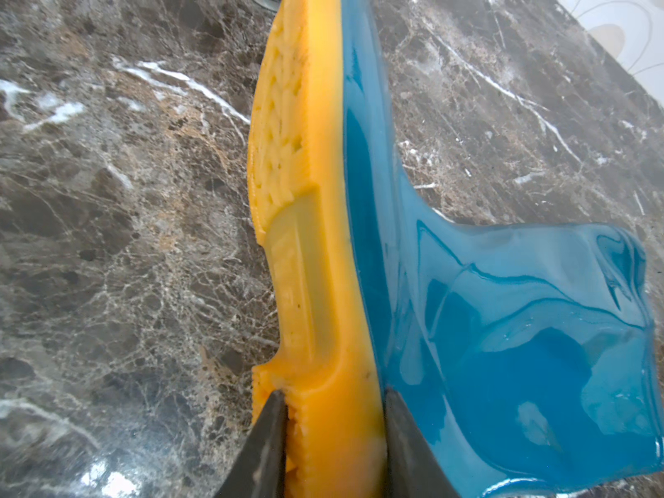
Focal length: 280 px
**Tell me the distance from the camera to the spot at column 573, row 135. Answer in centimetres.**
Approximately 28.6 cm.

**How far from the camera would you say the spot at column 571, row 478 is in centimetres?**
Approximately 18.0 cm.

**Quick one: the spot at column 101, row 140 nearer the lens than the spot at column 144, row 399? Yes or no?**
No.

